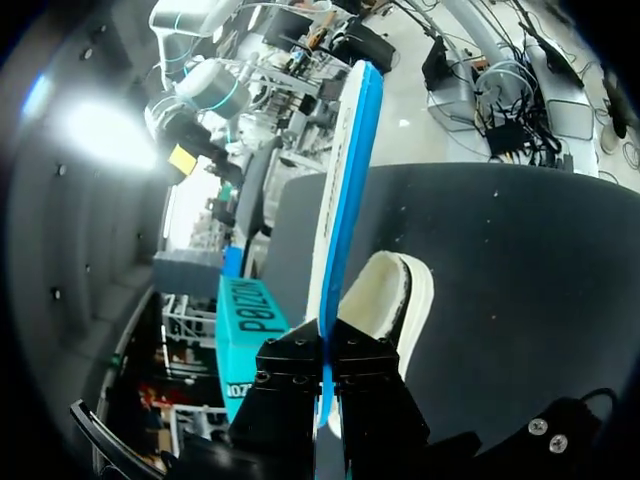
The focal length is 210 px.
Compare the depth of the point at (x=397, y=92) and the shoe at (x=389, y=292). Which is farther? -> The point at (x=397, y=92).
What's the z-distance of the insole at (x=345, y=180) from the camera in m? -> Around 0.07 meters.
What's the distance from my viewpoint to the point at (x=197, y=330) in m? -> Around 3.23 meters.
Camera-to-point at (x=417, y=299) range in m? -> Around 0.19 meters.
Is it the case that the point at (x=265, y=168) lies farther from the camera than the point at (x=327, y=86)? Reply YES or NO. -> NO.
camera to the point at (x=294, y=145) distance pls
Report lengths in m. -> Around 2.97 meters.
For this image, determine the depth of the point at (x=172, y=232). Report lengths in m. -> Around 4.23 meters.
